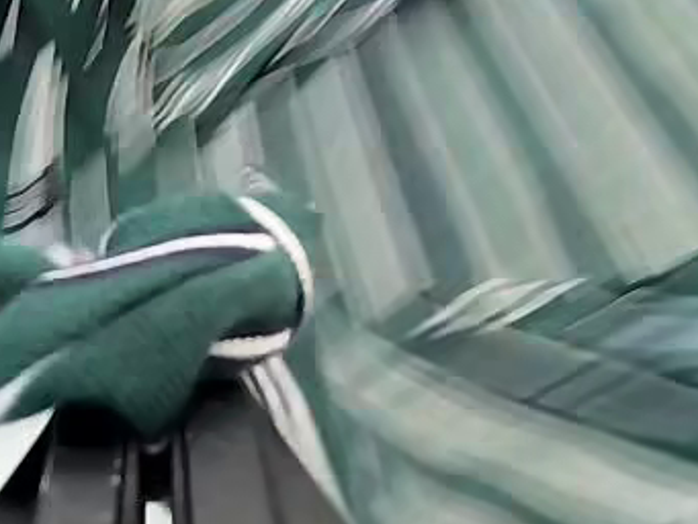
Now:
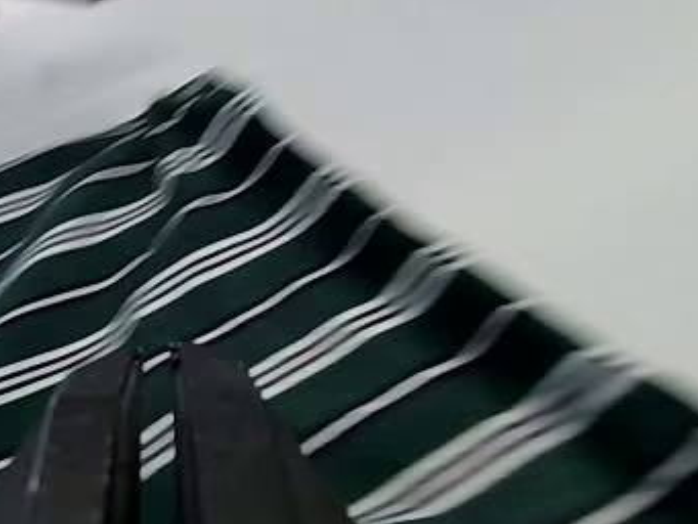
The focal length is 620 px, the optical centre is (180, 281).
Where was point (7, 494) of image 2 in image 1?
on the gripper
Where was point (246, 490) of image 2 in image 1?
on the gripper
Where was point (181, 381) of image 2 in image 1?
on the gripper
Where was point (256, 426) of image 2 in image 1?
on the gripper
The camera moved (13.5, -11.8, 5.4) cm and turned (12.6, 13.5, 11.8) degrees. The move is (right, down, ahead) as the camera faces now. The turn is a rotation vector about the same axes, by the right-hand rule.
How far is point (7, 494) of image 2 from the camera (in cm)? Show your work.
Match in image 1: it moves with the camera, so can't triangulate
Estimated depth ≈ 6.3 cm
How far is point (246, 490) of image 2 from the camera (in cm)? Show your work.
Match in image 1: it moves with the camera, so can't triangulate
Estimated depth ≈ 6.2 cm
